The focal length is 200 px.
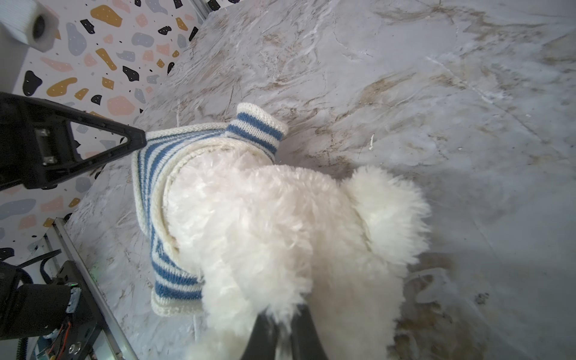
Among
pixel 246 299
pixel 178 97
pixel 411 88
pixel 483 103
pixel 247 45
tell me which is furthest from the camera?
pixel 178 97

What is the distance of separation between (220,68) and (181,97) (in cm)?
11.6

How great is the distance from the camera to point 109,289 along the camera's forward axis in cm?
30.8

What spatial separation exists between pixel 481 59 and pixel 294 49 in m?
0.259

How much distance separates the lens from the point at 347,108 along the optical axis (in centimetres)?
25.3

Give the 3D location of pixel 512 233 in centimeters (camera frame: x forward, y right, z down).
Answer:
(14.2, 16.1, 3.7)

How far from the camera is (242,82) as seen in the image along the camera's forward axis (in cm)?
39.0

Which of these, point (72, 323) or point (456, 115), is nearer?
point (456, 115)

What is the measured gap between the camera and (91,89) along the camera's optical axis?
527mm

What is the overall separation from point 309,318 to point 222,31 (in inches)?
25.97

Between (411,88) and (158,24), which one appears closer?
(411,88)

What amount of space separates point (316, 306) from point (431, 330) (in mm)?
112

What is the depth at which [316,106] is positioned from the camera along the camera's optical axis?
27.7 centimetres

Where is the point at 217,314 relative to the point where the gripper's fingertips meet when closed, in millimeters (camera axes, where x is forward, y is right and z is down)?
(4, -31, 12)

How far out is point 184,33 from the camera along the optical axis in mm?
673

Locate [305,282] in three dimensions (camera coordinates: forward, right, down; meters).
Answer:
(0.083, 0.009, 0.040)

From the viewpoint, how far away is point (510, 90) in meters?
0.181

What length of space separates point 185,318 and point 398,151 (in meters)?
0.285

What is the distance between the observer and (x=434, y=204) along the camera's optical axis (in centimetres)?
17.0

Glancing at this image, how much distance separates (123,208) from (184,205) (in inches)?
13.84

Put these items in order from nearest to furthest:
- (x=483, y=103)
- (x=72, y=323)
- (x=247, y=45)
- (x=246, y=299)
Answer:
(x=246, y=299)
(x=483, y=103)
(x=72, y=323)
(x=247, y=45)

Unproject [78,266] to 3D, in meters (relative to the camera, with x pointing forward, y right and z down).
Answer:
(0.375, -0.380, 0.154)

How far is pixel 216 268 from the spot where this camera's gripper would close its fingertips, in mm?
36

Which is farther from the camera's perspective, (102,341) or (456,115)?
(102,341)

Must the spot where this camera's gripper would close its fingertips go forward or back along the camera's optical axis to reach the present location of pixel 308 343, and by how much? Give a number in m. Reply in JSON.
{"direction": "back", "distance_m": 0.033}

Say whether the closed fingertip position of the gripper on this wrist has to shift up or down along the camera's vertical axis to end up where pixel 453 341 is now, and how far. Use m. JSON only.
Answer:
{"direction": "down", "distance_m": 0.050}

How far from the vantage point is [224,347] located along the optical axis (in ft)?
0.294
